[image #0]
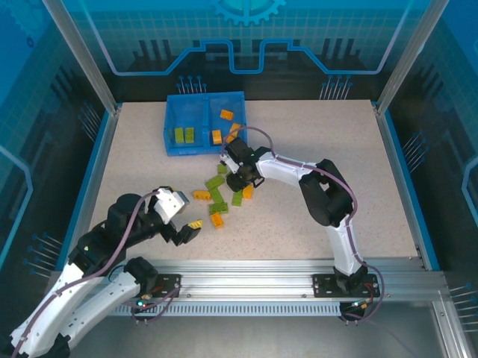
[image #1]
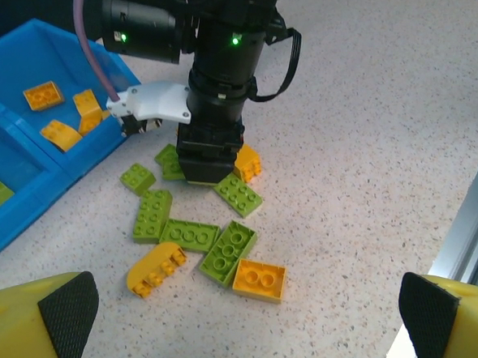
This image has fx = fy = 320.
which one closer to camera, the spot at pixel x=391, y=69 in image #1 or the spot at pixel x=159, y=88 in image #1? The closer one is the spot at pixel x=159, y=88 in image #1.
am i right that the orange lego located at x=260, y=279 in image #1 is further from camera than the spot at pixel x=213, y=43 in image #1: Yep.
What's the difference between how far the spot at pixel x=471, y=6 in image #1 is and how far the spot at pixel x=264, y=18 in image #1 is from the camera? About 332 mm.
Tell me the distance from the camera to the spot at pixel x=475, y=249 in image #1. 318 mm.
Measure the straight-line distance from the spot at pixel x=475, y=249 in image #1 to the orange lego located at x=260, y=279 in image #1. Looks like 223 mm.
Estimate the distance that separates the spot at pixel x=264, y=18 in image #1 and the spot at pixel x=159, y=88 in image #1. Close to 135 mm.
